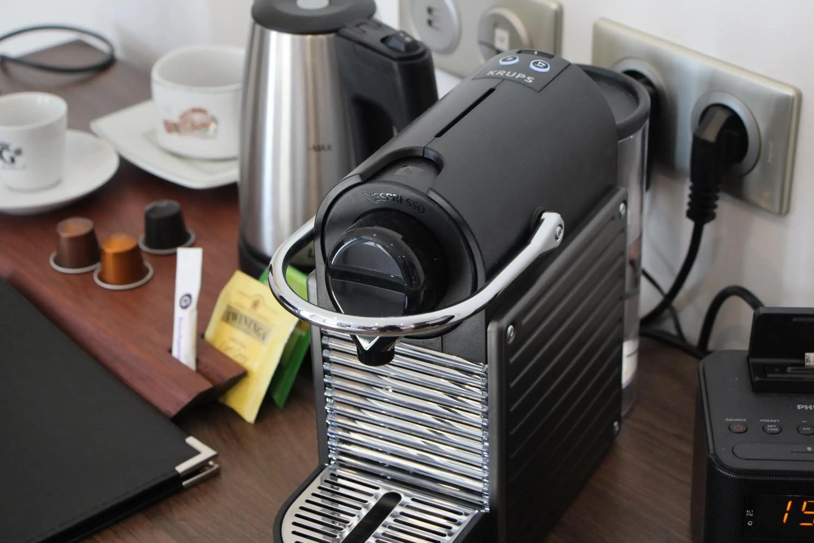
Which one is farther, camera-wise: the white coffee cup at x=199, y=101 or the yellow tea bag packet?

The white coffee cup

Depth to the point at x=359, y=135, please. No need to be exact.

~94 centimetres

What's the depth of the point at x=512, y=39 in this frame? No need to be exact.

~98 centimetres

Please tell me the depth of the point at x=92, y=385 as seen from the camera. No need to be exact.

~92 centimetres

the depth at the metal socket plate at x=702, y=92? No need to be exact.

~89 centimetres

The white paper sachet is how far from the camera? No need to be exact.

~93 centimetres

